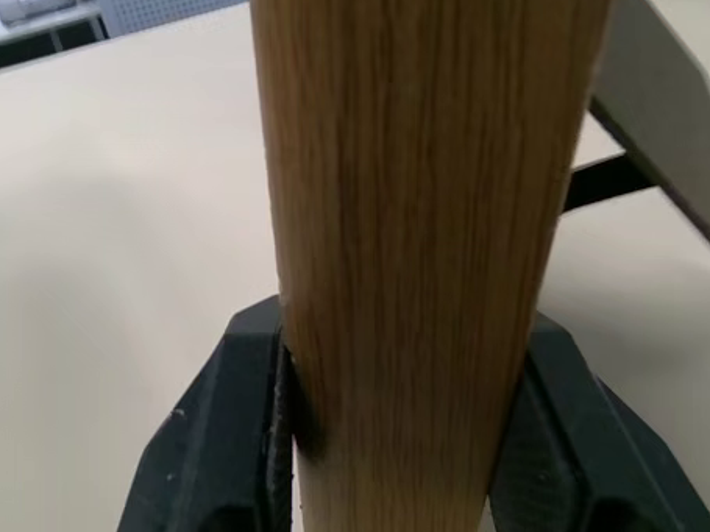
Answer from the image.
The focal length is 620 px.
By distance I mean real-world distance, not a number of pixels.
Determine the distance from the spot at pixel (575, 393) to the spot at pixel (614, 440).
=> 0.6 centimeters.
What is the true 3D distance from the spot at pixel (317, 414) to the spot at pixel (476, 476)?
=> 2.3 centimeters.
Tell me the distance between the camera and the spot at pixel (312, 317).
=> 6.5 centimeters.
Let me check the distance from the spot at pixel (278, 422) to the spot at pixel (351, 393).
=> 0.9 centimeters.
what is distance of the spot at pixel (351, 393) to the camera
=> 6.9 centimeters.
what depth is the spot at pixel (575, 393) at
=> 6.8 centimeters.
